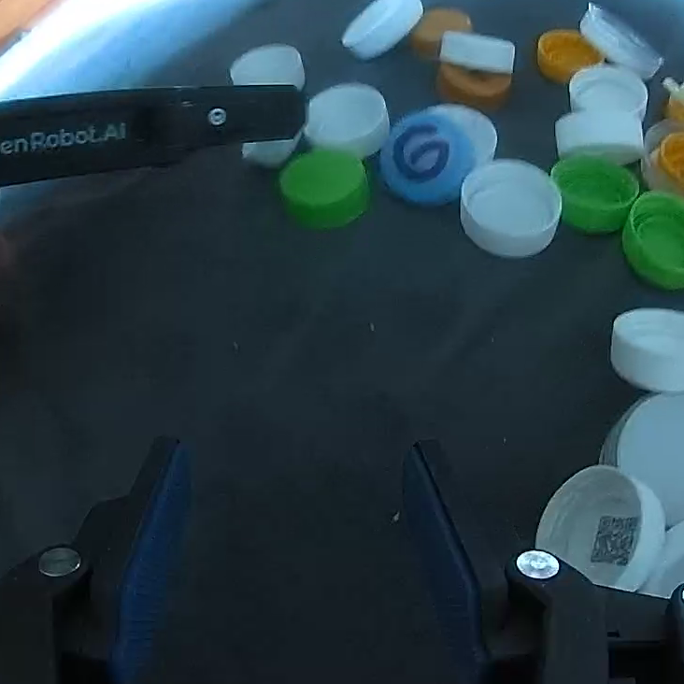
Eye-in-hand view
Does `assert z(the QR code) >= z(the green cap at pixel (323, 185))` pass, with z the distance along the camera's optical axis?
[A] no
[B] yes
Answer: A
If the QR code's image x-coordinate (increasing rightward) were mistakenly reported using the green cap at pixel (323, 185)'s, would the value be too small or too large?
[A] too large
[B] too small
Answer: B
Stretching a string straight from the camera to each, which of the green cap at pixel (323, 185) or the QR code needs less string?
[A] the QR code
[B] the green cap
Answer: A
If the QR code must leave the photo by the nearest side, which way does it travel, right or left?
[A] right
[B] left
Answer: A
